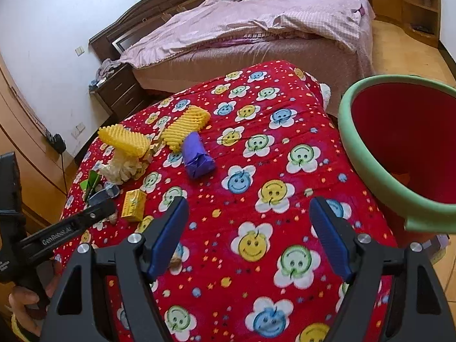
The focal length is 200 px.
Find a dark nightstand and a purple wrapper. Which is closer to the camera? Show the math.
Dark nightstand: at (121, 95), depth ≈ 154.5 cm
Purple wrapper: at (198, 162), depth ≈ 22.3 cm
Depths: 22.3 < 154.5
Answer: purple wrapper
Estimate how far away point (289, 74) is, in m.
0.34
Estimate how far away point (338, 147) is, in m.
0.20
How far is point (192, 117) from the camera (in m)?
0.31
